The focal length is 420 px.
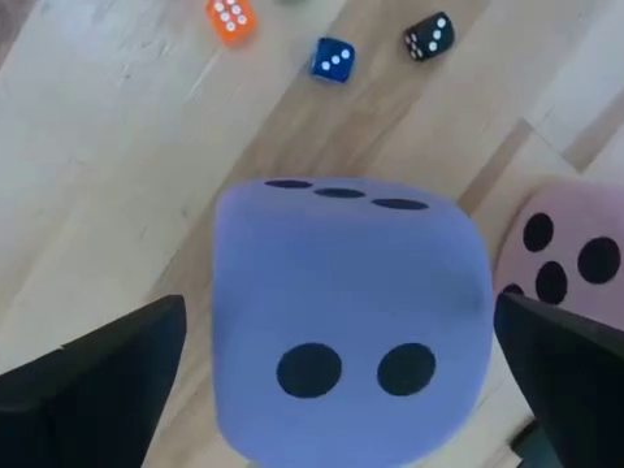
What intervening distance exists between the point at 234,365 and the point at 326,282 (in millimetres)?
31

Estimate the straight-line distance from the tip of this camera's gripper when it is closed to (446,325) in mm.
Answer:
27

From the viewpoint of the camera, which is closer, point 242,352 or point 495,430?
point 242,352

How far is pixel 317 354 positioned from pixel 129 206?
0.10 metres

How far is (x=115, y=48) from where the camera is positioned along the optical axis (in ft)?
0.49

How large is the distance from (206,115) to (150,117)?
0.02 m

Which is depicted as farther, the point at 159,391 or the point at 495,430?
the point at 495,430

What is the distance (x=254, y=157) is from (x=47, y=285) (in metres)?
0.10

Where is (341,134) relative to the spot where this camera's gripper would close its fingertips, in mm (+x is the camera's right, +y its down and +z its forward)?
(3, -61, 64)

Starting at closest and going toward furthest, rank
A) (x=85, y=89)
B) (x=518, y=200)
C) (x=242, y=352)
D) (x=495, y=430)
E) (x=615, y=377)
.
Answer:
(x=615, y=377), (x=242, y=352), (x=85, y=89), (x=518, y=200), (x=495, y=430)

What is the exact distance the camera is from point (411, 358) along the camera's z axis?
4.38 inches

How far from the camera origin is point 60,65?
0.490 feet

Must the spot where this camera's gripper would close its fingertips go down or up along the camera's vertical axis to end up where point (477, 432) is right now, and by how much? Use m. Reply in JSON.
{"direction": "down", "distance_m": 0.092}

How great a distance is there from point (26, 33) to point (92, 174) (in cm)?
5.2

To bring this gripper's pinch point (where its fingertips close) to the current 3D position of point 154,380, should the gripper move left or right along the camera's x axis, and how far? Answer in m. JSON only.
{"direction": "left", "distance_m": 0.042}

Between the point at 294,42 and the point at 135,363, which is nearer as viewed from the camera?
the point at 135,363

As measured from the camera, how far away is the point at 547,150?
0.630 feet

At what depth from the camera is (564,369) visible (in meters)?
0.08

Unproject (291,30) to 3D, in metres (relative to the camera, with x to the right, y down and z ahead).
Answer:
(-0.008, -0.077, 0.159)

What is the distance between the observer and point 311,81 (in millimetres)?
166

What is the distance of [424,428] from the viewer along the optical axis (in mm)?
119

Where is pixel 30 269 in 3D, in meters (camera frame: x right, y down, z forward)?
(-0.114, 0.015, 0.168)

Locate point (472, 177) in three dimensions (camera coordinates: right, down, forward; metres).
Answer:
(0.072, -0.025, 0.189)

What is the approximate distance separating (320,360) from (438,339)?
3.2cm

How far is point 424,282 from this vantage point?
0.11 meters

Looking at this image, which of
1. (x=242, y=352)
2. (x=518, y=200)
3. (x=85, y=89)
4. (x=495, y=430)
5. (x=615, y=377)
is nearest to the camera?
(x=615, y=377)

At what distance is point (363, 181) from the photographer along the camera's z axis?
6.77 inches
